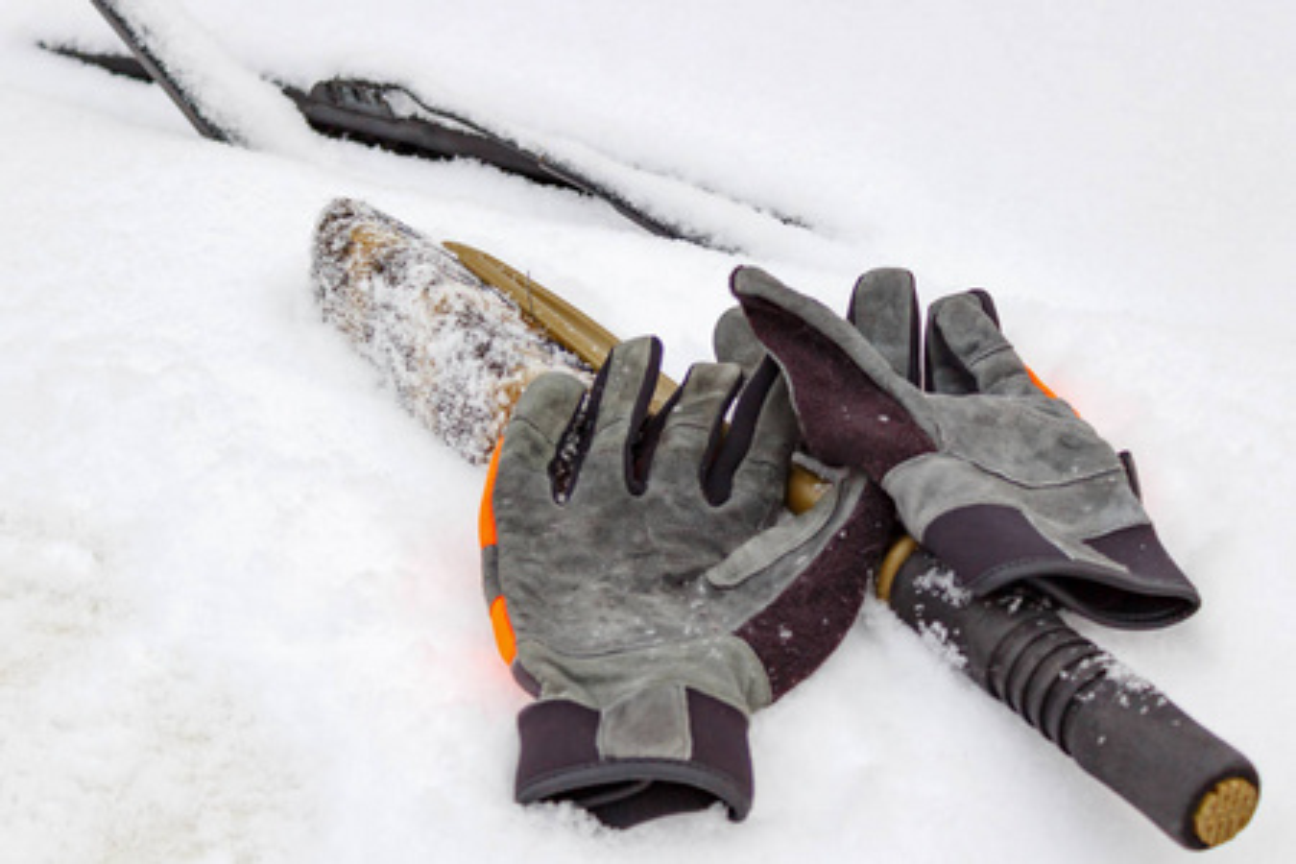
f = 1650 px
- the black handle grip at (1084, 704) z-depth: 650 millimeters.
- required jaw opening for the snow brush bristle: 72 millimeters.
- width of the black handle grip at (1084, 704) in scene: 40 millimeters.
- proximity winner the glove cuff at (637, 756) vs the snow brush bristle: The glove cuff.
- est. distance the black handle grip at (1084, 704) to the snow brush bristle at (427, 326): 405 millimeters.
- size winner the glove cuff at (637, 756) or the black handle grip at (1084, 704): The black handle grip.
